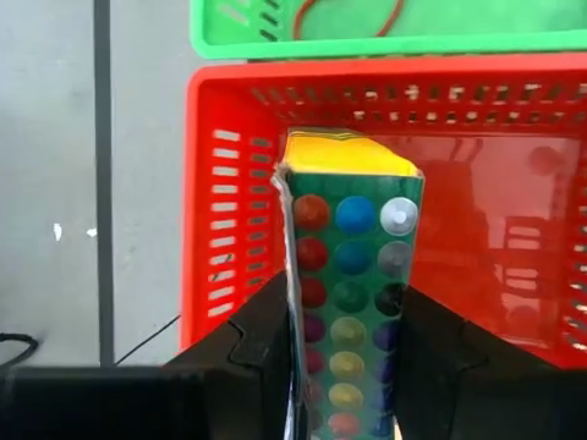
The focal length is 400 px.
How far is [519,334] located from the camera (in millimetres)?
161

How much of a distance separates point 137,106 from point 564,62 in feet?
4.840

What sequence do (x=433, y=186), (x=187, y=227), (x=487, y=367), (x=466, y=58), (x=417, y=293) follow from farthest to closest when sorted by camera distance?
(x=433, y=186) > (x=187, y=227) > (x=466, y=58) > (x=417, y=293) > (x=487, y=367)

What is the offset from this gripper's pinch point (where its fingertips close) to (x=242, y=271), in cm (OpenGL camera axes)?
(-3.3, -0.2, -5.8)

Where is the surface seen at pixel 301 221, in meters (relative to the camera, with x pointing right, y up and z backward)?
(0.001, 0.000, -0.074)

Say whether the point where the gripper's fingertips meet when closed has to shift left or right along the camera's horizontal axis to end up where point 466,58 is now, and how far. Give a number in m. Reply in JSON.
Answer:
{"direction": "right", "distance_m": 0.037}

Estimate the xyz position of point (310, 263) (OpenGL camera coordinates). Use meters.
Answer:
(0.003, -0.008, -0.076)

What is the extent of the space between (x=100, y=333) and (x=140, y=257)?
0.367 m

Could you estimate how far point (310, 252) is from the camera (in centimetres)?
7.5

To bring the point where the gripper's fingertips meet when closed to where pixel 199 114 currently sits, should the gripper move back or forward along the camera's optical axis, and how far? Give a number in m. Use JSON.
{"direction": "forward", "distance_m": 0.030}

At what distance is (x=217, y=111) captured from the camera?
0.145m

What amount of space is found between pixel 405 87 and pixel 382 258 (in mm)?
74

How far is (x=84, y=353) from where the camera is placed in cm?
156.2

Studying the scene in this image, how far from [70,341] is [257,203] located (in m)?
1.738

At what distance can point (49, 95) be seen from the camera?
5.029 feet

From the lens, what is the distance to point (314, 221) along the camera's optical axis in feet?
0.240

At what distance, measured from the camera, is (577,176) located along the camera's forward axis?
0.493ft

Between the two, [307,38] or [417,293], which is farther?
[307,38]

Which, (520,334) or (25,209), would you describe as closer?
(520,334)

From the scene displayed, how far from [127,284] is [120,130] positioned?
0.561 metres

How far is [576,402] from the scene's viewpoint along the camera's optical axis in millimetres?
36

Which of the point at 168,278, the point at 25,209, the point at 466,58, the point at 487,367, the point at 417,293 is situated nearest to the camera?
the point at 487,367

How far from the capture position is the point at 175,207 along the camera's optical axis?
1.368 m

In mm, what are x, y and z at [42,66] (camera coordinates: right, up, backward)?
(-972, 593, -1535)

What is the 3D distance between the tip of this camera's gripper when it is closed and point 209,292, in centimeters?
6.1

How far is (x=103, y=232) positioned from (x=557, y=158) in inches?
61.58

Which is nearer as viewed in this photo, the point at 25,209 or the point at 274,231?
the point at 274,231
